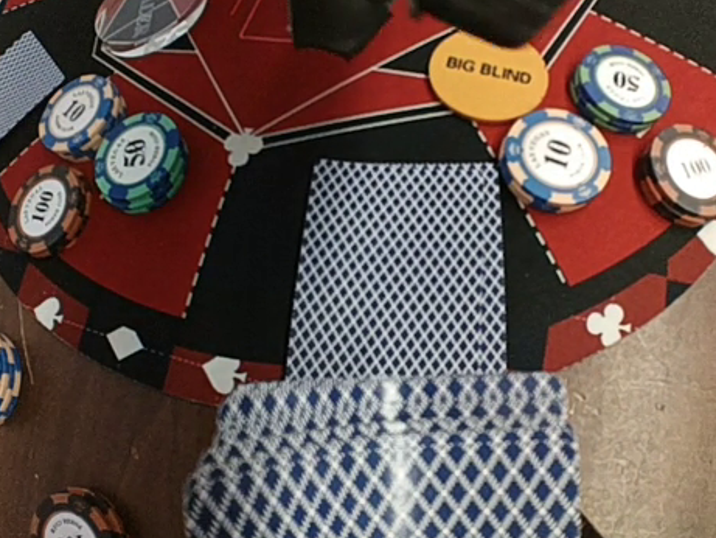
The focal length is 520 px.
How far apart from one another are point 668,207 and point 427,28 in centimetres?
12.5

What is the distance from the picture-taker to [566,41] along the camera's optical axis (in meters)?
0.201

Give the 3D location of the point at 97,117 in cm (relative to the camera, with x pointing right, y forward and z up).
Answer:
(-11.3, 20.0, 6.3)

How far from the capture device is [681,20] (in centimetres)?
20.0

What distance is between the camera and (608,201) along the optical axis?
0.578 feet

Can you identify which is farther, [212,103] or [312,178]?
[212,103]

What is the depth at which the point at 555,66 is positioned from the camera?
197 mm

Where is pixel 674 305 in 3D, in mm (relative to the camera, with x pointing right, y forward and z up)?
(113, 163, -14)

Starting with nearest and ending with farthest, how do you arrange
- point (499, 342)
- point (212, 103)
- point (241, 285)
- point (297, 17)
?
1. point (297, 17)
2. point (499, 342)
3. point (241, 285)
4. point (212, 103)

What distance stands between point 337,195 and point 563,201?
0.079 metres

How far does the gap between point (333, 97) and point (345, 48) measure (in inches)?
3.70

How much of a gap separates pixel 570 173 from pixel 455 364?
78mm

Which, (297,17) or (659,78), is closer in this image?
(297,17)

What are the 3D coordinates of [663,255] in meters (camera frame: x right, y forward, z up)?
(0.111, 0.167, 0.004)

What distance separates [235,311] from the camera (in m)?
0.180

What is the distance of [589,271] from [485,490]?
0.412ft

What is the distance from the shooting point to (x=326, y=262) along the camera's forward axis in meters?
0.177

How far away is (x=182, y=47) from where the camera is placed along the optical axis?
0.224m

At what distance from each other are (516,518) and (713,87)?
217mm

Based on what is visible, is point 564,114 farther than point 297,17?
Yes

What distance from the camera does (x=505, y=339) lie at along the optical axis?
165 mm

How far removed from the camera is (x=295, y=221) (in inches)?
7.38

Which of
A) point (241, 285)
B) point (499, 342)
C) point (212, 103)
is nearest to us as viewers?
point (499, 342)
